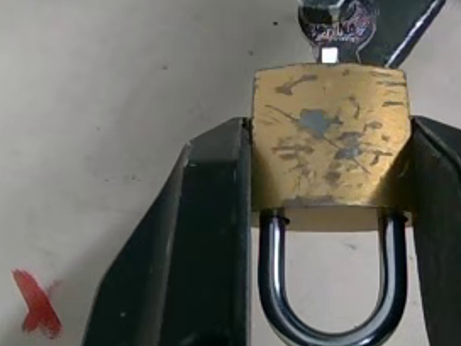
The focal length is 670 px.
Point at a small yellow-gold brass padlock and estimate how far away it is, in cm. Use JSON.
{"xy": [329, 122], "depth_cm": 9.4}
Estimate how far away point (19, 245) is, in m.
0.148
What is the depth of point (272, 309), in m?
0.087
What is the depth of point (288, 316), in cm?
8.6
